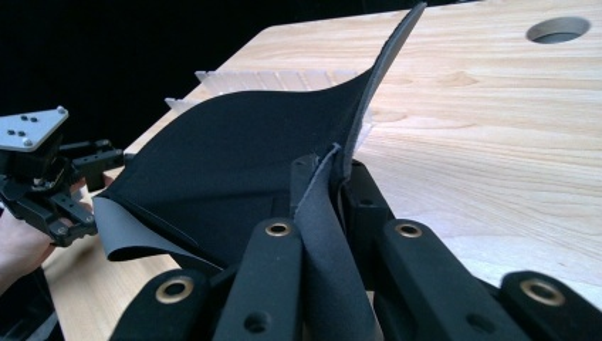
Input: What's the camera's distance to point (91,253)?
Options: 137.8 cm | 37.8 cm | 263.0 cm | 72.2 cm
Output: 37.8 cm
Input: depth check: point (558,108) beyond point (402,269)?
Options: No | Yes
Output: Yes
Input: Judging by depth only, is point (202,44) nearer to the viewer than point (396,171)?
Options: No | Yes
Output: No
Input: Check which of point (456,303) and point (31,198) is farther from the camera.
Options: point (31,198) | point (456,303)
Output: point (31,198)
Input: Tell me the distance between point (402,269) and point (91,253).
Options: 29.9 cm | 42.9 cm | 61.7 cm | 20.8 cm
Output: 42.9 cm
